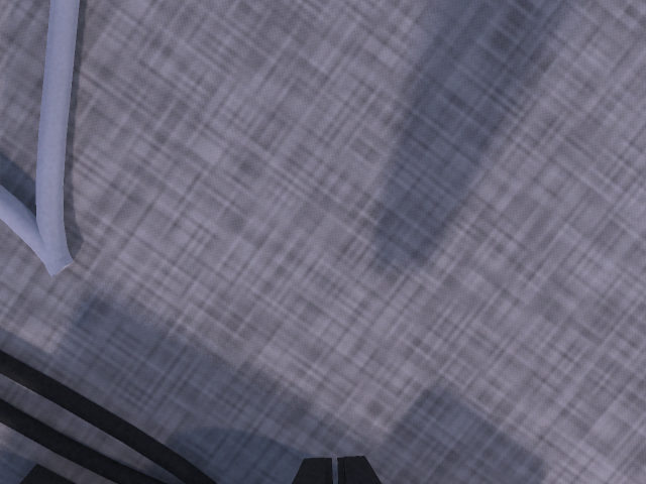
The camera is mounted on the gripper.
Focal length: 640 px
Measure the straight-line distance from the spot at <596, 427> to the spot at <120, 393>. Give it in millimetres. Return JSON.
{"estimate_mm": 98}
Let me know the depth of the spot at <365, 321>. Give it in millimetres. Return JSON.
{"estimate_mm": 128}
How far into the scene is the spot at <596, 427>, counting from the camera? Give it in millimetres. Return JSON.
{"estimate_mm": 133}
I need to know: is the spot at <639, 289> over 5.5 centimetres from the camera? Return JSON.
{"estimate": true}
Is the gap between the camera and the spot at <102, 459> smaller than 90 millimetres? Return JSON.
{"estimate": false}
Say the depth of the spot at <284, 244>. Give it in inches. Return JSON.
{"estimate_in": 5.0}
